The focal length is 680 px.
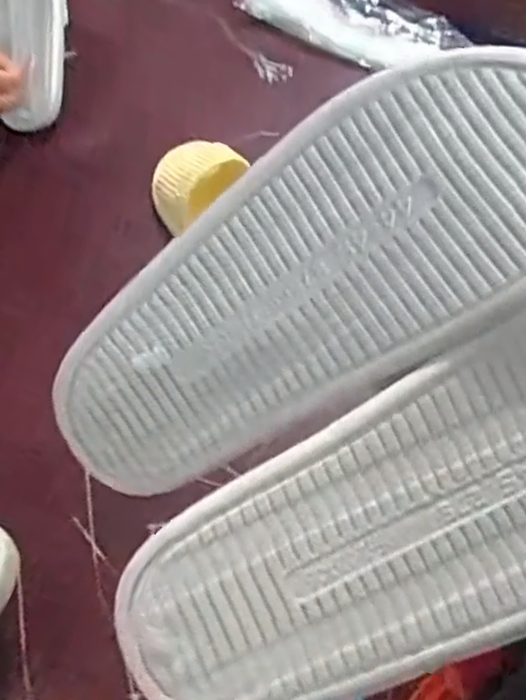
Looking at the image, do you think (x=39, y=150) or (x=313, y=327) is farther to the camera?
(x=39, y=150)

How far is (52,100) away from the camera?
0.781 meters

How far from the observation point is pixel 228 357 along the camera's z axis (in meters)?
0.312

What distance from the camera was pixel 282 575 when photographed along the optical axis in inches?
11.06

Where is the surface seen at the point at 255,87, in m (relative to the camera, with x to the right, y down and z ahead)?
(-0.009, -0.329, 0.835)

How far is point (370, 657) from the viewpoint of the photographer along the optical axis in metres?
0.273

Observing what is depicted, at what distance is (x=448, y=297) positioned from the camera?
273mm

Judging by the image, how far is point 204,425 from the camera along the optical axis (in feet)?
1.049

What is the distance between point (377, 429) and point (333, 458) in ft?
0.071

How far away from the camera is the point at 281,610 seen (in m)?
0.279

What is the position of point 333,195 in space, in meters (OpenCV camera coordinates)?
(0.030, -0.066, 0.287)

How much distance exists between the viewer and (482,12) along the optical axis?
88.7 centimetres

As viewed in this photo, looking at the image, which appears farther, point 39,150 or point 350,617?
point 39,150

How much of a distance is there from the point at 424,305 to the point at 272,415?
0.084 metres

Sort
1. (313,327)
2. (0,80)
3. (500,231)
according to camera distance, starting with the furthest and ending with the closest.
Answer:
(0,80) → (313,327) → (500,231)

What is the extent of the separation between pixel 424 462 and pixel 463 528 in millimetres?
29

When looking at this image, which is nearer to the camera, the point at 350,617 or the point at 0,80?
the point at 350,617

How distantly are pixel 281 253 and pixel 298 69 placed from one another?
626 mm

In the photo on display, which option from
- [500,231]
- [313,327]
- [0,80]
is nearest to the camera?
[500,231]

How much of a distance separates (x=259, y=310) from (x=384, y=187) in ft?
0.250

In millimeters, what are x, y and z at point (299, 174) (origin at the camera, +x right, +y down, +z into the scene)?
(16, -76, 291)

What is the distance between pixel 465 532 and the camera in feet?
0.895

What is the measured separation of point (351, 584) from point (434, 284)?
0.411 feet
